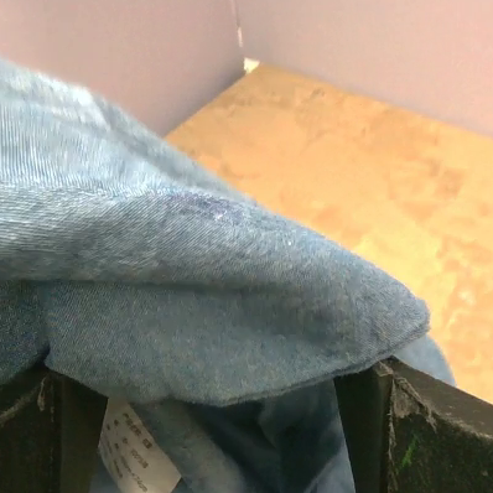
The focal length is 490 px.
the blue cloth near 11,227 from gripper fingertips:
7.1 cm
